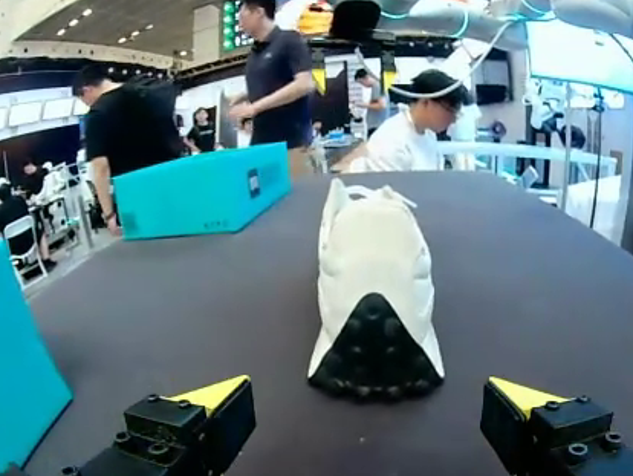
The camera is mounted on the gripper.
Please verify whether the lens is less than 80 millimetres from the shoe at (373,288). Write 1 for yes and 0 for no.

0

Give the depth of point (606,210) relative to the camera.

1381 millimetres

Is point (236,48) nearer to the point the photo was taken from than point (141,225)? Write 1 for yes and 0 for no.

0

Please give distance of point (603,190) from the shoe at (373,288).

2174 millimetres

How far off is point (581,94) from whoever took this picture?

2158 millimetres

